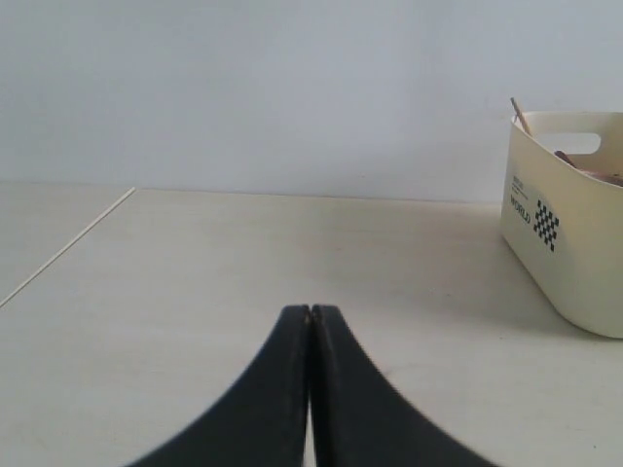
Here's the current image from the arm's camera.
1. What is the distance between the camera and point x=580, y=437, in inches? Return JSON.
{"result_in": 12.8}
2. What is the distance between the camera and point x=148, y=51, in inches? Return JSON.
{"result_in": 24.6}
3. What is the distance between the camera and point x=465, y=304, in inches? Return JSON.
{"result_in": 18.1}
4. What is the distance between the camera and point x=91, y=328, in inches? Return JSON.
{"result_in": 17.0}
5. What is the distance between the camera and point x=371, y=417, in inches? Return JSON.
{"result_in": 2.8}
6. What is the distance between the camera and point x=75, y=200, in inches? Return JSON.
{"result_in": 26.8}
